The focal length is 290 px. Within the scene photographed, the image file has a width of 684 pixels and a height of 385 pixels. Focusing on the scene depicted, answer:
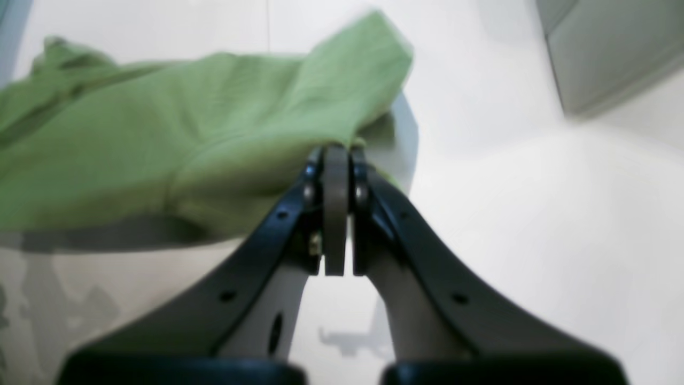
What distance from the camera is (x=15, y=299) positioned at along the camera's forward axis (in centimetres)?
32.3

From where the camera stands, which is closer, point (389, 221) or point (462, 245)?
point (389, 221)

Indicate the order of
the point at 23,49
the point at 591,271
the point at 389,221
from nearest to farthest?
the point at 389,221 → the point at 591,271 → the point at 23,49

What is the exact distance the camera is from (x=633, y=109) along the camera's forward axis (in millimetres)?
309

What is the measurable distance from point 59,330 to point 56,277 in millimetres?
58

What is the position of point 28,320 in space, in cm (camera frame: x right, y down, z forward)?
(-35.2, 14.3, 32.1)

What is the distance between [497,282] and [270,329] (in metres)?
0.31

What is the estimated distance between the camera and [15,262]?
328mm

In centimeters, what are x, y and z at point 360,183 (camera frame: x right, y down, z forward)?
(0.6, -0.3, 9.7)

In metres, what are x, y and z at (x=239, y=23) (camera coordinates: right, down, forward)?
(-0.137, -0.224, 0.387)

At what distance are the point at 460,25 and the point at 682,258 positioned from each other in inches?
13.23

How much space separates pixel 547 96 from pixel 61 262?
0.57m

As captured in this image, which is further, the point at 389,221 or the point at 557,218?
the point at 557,218

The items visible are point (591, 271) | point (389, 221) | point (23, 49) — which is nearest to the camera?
point (389, 221)

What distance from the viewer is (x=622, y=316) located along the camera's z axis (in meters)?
0.29

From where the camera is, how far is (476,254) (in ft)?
1.03

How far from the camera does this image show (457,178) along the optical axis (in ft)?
1.08

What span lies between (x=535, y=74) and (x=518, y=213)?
0.16 meters

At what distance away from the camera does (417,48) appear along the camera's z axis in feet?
1.15

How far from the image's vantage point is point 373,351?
1.030 feet

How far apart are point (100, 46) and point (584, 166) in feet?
2.10

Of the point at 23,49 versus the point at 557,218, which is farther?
the point at 23,49

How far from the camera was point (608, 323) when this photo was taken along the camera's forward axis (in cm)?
28.7
